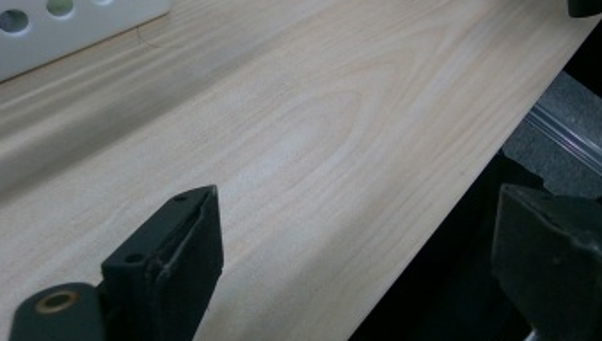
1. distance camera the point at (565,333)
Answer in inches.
2.6 in
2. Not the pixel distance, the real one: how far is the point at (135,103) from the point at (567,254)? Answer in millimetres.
144 mm
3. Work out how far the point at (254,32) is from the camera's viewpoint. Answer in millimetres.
180 mm
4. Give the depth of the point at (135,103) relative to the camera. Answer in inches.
5.9 in
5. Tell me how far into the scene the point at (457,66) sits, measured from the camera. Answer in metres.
0.193 m
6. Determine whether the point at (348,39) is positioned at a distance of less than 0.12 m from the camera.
No
